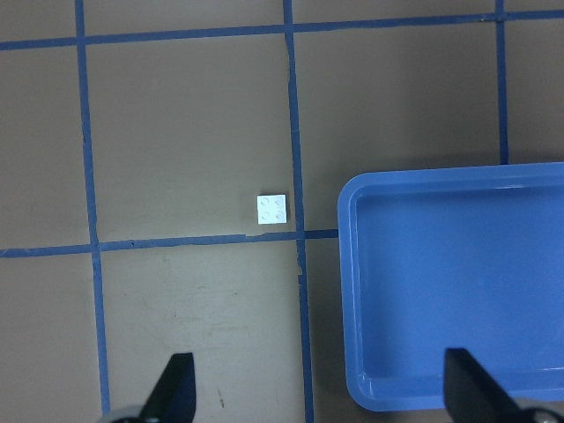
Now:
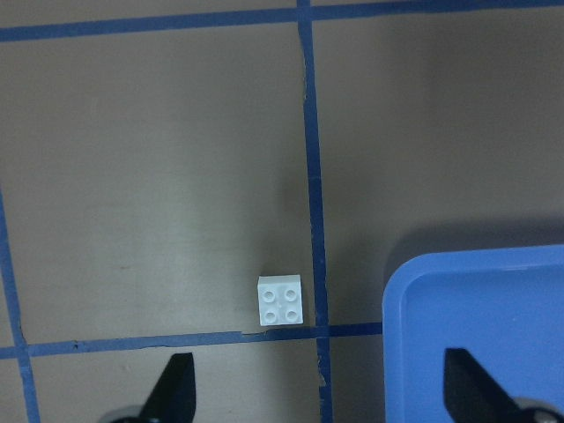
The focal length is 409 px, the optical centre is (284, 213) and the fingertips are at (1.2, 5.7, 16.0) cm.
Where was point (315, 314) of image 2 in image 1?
[295, 222]
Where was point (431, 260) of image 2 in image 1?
[369, 176]
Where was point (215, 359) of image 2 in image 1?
[227, 254]
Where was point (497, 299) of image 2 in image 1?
[419, 210]
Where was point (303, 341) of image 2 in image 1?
[287, 242]
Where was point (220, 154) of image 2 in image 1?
[233, 115]
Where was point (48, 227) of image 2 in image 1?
[119, 162]
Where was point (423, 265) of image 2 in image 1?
[364, 180]
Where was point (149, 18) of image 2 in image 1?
[192, 30]
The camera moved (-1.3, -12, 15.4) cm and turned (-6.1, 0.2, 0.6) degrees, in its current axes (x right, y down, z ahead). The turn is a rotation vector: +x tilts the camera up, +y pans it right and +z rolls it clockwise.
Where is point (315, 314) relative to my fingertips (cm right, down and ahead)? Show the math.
Same point in image 1: (295, 222)
Lens distortion: small
With the camera's turn undone = (295, 222) rotated by (6.1, -0.2, -0.6) degrees = (293, 178)
Shift in y = 178 - 314 = -136 px
Pixels from centre = 178 - 213 = -35 px
Depth = (focal length * move down - pixels from centre * move ahead) / shift = (409 * (-12) - (-35) * 15.4) / (-136) = (-4908 - (-539)) / (-136) = -4369 / (-136) = 32.1 cm
Right of the camera = (x - centre x) * depth / focal length = (315 - 284) * 32.1 / 409 = 2.4 cm
Down from the camera = (y - centre y) * depth / focal length = (314 - 213) * 32.1 / 409 = 7.9 cm
From the fingertips = (right, down, depth) - fingertips = (2.4, 7.9, 32.1) - (1.2, 5.7, 16.0) = (1.2, 2.2, 16.1) cm
Would the fingertips close on that exact spot? no
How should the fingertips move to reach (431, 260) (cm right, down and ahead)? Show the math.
Same point in image 1: (369, 176)
Lens distortion: small
With the camera's turn undone = (369, 176) rotated by (6.1, -0.2, -0.6) degrees = (368, 131)
Shift in y = 131 - 260 = -129 px
Pixels from centre = 131 - 213 = -82 px
Depth = (focal length * move down - pixels from centre * move ahead) / shift = (409 * (-12) - (-82) * 15.4) / (-129) = (-4908 - (-1262.8)) / (-129) = -3645.2 / (-129) = 28.3 cm
Right of the camera = (x - centre x) * depth / focal length = (431 - 284) * 28.3 / 409 = 10.2 cm
Down from the camera = (y - centre y) * depth / focal length = (260 - 213) * 28.3 / 409 = 3.3 cm
From the fingertips = (right, down, depth) - fingertips = (10.2, 3.3, 28.3) - (1.2, 5.7, 16.0) = (9.0, -2.4, 12.3) cm
Would the fingertips close on that exact spot? no
